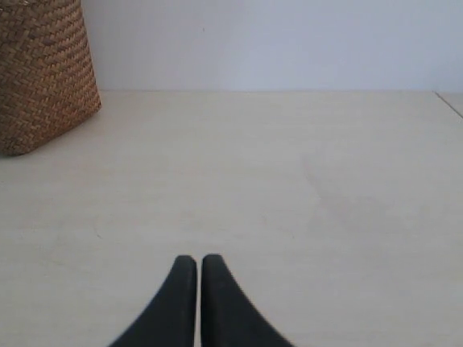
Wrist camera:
Question: how far forward along the approach axis is the wicker basket at pixel (19, 73) relative to the finger tips
Answer: 357 mm from the fingertips.

Question: Tell me which way, left or right, the TCP should go for the wicker basket at pixel (19, 73).
Answer: That's left.

